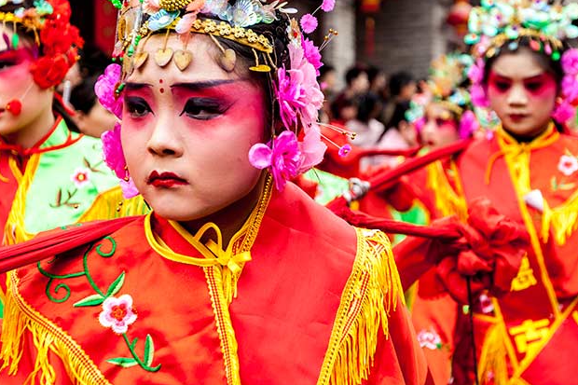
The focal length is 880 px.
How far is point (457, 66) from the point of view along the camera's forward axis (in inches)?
235

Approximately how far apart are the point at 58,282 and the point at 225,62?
25.0 inches

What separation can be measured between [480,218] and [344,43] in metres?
8.96

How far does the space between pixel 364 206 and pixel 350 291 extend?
1829 millimetres

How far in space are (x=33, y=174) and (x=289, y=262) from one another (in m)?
1.36

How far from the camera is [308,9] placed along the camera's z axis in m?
11.8

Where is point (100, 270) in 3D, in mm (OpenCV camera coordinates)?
(-433, 179, 2012)

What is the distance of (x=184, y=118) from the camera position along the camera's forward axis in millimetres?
1908

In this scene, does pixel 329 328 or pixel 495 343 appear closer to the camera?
pixel 329 328

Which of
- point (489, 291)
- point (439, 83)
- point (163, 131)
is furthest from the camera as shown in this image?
point (439, 83)

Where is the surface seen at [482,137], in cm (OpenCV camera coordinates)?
(93, -27, 423)

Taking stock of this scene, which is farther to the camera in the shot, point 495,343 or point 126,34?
point 495,343

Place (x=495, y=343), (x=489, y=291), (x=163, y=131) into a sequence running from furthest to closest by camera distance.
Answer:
(x=495, y=343), (x=489, y=291), (x=163, y=131)

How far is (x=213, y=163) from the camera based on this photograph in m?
1.91

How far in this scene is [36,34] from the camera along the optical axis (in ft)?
10.0

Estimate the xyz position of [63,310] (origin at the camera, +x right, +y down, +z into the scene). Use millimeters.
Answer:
(-502, 264, 1960)

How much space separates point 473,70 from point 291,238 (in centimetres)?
233

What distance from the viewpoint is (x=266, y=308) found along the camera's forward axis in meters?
1.99

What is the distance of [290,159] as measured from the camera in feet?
6.65

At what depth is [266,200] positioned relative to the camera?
2130 mm

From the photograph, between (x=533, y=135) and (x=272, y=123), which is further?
(x=533, y=135)

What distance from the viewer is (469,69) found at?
4215 millimetres

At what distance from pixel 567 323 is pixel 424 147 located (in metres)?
1.26
